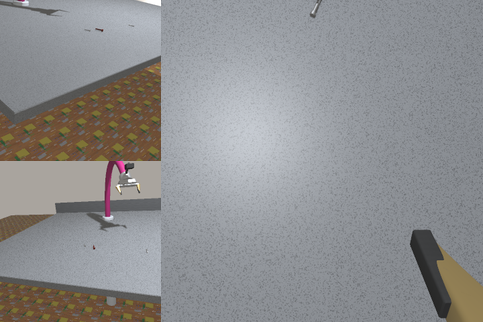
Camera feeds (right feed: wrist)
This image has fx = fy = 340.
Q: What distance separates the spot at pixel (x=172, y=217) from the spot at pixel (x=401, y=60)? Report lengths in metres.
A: About 0.300 m apart.
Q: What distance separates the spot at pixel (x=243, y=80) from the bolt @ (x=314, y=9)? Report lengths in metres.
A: About 0.117 m apart.
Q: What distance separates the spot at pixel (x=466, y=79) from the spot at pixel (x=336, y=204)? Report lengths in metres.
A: About 0.203 m apart.
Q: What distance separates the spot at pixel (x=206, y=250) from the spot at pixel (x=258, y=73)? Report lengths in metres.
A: About 0.195 m apart.
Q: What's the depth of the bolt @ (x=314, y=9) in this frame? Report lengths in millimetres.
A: 394 mm.
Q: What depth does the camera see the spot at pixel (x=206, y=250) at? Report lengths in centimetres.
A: About 33.3 cm.
